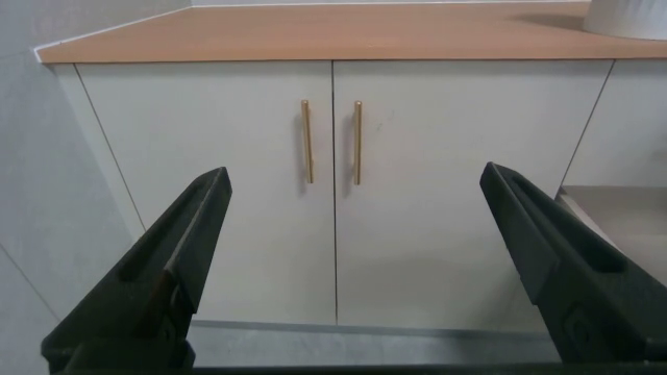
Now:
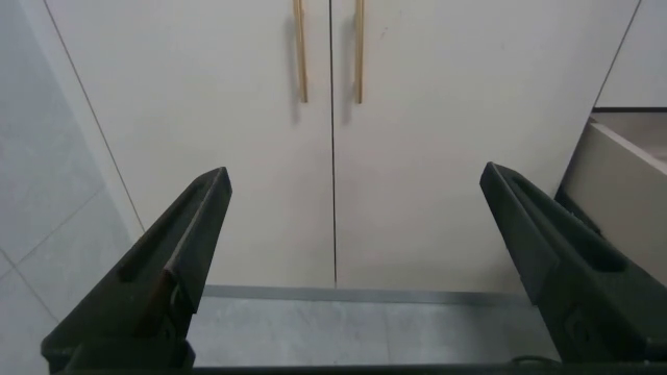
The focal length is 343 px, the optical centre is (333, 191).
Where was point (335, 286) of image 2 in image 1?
[336, 323]
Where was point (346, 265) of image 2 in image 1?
[346, 305]
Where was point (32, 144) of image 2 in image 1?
[74, 218]
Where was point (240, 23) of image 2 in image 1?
[254, 118]
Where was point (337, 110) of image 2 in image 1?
[338, 185]
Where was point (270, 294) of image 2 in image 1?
[276, 326]
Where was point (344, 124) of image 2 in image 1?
[344, 195]
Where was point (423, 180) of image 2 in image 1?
[414, 239]
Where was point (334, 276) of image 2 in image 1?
[335, 314]
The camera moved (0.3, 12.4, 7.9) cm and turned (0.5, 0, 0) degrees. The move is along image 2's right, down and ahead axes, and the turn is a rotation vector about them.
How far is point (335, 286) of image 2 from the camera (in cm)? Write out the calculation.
Same point in image 1: (336, 323)
Lens distortion: small
With the camera's turn undone = (336, 323) rotated by (-0.5, 0, 0) degrees = (336, 326)
Parallax in y = 326 − 286 = 40 px
Pixels from centre = 326 − 191 = 135 px
Depth = (focal length × move down − pixels from centre × move ahead) ÷ parallax = (343 × 12.4 − 135 × 7.9) ÷ 40 = (4253.2 − 1066.5) ÷ 40 = 3186.7 ÷ 40 = 79.7 cm
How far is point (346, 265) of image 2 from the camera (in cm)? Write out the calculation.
Same point in image 1: (346, 305)
Lens distortion: small
With the camera's turn undone = (346, 305) rotated by (-0.5, 0, 0) degrees = (346, 308)
Parallax in y = 308 − 265 = 43 px
Pixels from centre = 308 − 191 = 117 px
Depth = (focal length × move down − pixels from centre × move ahead) ÷ parallax = (343 × 12.4 − 117 × 7.9) ÷ 43 = (4253.2 − 924.3) ÷ 43 = 3328.9 ÷ 43 = 77.4 cm
